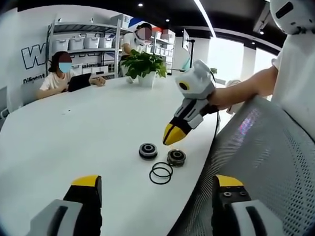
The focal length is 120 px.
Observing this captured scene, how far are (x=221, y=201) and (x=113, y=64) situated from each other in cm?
337.5

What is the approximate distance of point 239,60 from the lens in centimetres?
403.3

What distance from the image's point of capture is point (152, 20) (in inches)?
134.59

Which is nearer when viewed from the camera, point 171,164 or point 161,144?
point 171,164

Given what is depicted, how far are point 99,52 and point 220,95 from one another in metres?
3.15

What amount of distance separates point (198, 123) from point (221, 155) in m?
0.11

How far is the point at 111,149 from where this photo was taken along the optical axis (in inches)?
11.22

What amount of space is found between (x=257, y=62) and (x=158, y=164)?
611.9cm

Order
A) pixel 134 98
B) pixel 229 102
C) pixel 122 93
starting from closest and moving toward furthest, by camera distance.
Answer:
pixel 229 102
pixel 134 98
pixel 122 93

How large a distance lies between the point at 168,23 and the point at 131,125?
530.5cm

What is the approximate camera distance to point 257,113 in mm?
210

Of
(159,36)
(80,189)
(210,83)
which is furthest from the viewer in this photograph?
(159,36)

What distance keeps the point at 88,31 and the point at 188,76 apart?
3081 millimetres

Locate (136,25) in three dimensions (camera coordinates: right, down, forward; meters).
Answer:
(-0.728, -3.023, 3.082)

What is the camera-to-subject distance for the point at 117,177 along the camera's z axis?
0.706ft

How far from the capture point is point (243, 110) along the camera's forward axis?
0.937ft

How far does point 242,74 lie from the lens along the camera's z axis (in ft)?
13.65

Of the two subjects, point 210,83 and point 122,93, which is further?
point 122,93

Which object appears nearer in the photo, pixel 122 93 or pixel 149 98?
pixel 149 98

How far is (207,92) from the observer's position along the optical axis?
9.62 inches

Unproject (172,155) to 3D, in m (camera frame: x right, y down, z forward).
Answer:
(0.032, 0.084, 0.260)

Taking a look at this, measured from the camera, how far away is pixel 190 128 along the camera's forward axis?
0.26 meters

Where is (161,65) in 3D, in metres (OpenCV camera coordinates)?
(0.027, -0.423, 0.909)
